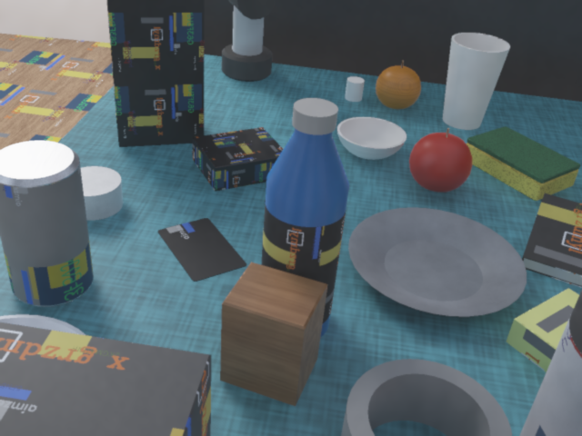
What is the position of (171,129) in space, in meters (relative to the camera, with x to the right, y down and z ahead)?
(-0.140, -0.104, 0.767)

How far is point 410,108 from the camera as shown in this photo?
92.0 cm

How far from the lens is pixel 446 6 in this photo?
105.4cm

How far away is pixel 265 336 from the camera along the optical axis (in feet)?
1.447

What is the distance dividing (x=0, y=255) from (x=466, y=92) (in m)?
0.584

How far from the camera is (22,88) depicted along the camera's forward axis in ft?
8.438

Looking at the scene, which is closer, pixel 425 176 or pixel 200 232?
pixel 200 232

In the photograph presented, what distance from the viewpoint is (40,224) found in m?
0.485

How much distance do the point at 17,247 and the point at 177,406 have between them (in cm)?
29.4

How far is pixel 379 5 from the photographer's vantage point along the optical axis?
1068 mm

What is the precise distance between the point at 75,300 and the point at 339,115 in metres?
0.466

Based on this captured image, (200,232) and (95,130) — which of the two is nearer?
(200,232)

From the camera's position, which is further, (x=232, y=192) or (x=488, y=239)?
(x=232, y=192)

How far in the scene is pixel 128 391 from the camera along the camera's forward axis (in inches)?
10.32

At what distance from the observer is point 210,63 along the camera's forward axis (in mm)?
1005

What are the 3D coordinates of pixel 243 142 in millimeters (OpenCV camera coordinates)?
(-54, -85, 734)

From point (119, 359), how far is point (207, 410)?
0.048m

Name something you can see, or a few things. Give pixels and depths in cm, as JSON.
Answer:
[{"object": "cup", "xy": [472, 77], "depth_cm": 82.8}, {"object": "box", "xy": [235, 157], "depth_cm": 70.3}, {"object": "card", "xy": [201, 249], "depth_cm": 61.2}, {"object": "can", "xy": [44, 223], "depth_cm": 48.5}]
